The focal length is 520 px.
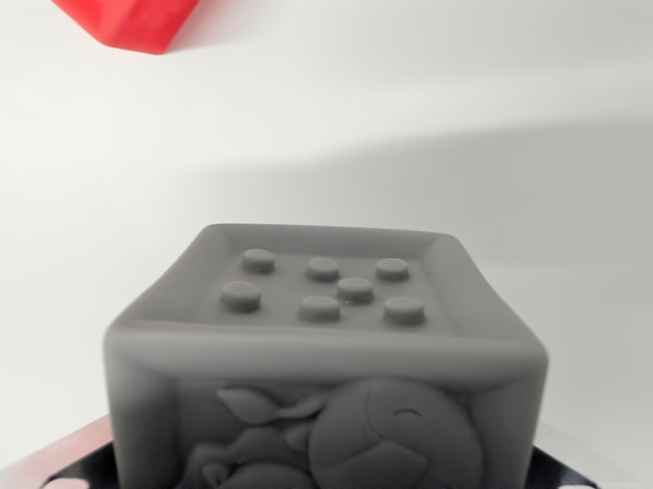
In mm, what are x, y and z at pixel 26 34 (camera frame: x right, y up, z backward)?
(-119, 82, -200)

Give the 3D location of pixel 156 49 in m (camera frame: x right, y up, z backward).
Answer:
(-0.066, 0.073, -0.192)

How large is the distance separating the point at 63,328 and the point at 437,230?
172 mm

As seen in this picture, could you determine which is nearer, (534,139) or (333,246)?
(333,246)

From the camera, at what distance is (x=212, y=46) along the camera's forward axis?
0.202 metres

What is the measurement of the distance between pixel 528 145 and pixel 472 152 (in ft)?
0.073

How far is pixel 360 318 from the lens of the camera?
0.078m

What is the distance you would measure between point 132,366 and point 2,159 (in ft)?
0.622

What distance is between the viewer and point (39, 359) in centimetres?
23.9

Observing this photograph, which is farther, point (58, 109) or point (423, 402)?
point (58, 109)

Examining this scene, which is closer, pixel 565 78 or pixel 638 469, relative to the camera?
pixel 565 78

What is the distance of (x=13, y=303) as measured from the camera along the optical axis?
0.231 m

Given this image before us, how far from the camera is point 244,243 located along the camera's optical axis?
10.4cm

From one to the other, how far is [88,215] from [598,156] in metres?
0.214

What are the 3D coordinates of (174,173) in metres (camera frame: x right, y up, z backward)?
(-0.066, 0.030, -0.216)

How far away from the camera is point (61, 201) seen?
0.718ft

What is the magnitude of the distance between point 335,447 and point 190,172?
0.548 feet

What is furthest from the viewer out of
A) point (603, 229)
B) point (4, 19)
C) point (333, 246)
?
point (603, 229)

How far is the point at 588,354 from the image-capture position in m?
0.239

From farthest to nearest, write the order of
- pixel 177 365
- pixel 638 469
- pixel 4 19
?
pixel 638 469, pixel 4 19, pixel 177 365

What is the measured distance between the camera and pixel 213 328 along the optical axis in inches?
2.73

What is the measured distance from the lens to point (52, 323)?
0.234 metres

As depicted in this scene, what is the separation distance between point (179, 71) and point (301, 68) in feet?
0.158
